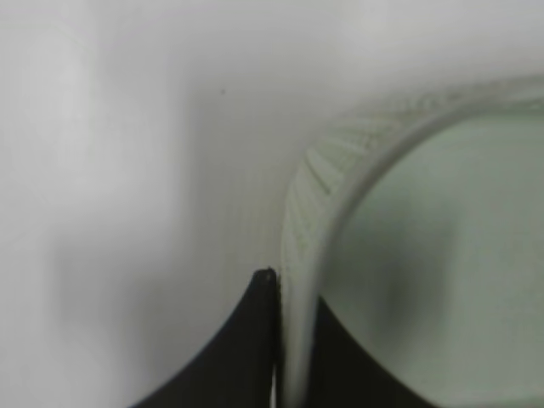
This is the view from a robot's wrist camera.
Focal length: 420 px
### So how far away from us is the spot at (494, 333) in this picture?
169 mm

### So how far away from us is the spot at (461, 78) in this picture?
149 mm

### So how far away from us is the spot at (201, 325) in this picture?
162 mm

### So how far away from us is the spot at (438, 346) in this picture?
167 mm

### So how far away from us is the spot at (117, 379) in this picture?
164 mm

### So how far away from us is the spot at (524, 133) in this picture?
156 mm

